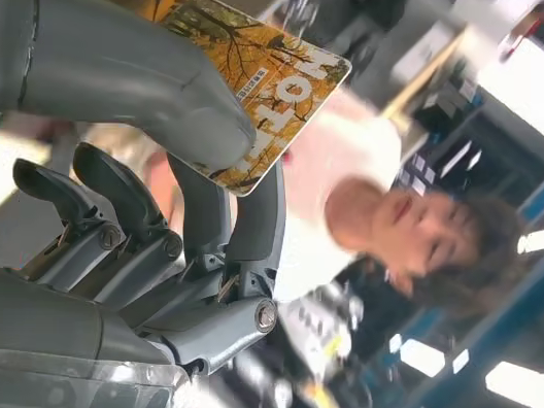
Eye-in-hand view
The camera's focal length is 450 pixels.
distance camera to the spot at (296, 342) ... 1936 millimetres
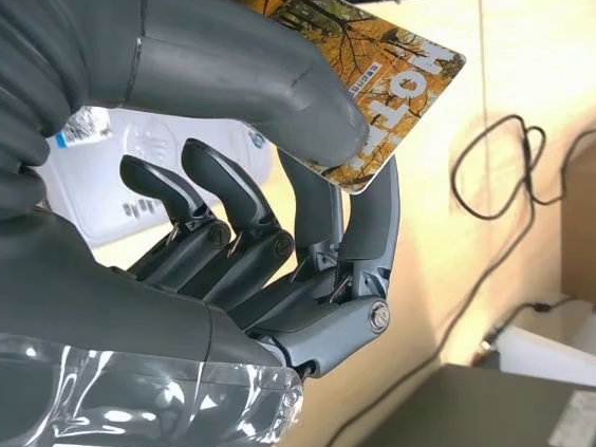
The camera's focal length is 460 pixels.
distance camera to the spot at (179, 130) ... 268 millimetres
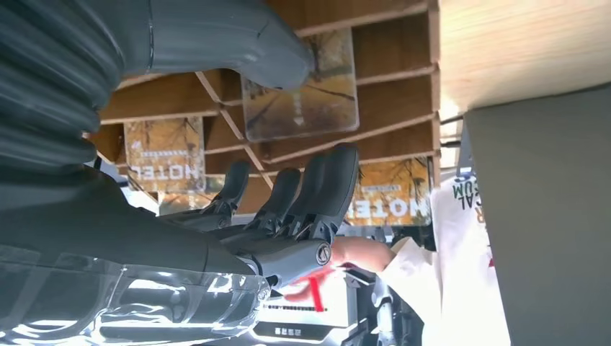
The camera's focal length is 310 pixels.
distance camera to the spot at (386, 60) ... 136 millimetres
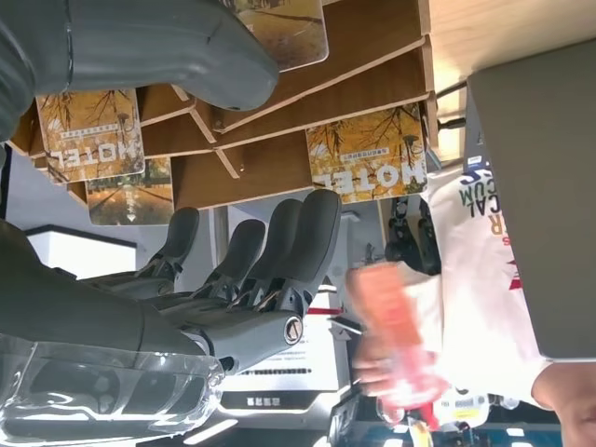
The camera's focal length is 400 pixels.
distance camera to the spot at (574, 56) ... 340 millimetres
